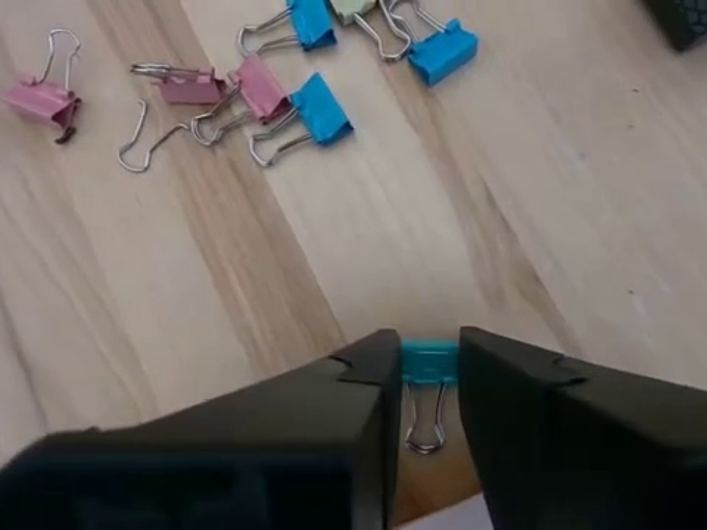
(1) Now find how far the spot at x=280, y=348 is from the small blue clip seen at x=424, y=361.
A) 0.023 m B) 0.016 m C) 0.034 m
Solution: C
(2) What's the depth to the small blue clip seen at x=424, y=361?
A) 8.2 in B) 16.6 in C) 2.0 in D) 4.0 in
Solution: D
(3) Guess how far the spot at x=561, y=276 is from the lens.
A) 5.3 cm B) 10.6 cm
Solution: B
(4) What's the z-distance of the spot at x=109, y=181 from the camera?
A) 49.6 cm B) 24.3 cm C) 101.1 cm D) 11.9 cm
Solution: D
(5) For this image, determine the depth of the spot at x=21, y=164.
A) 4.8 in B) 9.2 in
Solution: A
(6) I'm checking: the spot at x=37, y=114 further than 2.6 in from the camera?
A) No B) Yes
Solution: B
